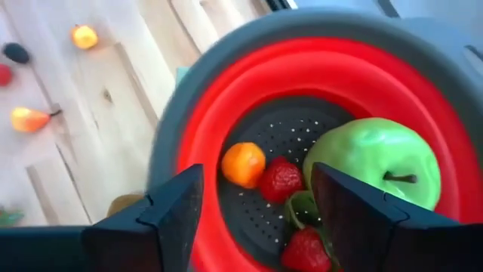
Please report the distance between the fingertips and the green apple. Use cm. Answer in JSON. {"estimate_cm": 6.7}
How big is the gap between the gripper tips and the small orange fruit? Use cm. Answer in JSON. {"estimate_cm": 6.0}
